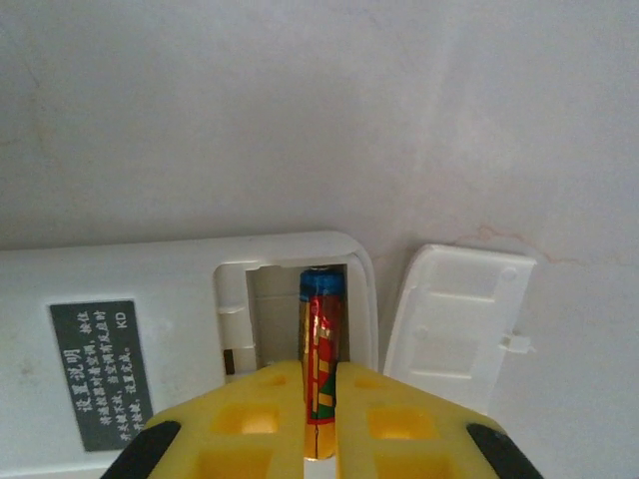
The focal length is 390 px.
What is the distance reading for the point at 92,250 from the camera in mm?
88

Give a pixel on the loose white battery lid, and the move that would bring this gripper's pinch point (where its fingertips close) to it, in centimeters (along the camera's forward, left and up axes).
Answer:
[454, 319], offset (1.0, -3.5, 1.2)

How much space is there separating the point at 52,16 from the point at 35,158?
30 millimetres

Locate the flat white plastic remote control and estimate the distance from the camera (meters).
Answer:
(150, 279), 0.081 meters

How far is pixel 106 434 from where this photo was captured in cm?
8.8

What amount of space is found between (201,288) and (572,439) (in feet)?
0.388

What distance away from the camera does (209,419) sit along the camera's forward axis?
2.55 inches

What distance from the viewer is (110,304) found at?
0.080 metres

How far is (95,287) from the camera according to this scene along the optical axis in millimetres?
81

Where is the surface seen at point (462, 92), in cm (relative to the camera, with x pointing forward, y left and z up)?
(8.8, -3.3, 3.3)

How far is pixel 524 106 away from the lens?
89 millimetres

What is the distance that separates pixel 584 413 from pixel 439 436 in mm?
83

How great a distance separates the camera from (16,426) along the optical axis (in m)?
0.086

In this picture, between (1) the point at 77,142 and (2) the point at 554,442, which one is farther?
(2) the point at 554,442

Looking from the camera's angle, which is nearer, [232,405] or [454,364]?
[232,405]

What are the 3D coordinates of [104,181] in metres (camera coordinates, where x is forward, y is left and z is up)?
(0.089, 0.049, 0.013)

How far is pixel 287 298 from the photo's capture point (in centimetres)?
9.8

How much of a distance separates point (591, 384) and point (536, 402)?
0.016m

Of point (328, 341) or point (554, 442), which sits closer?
point (328, 341)
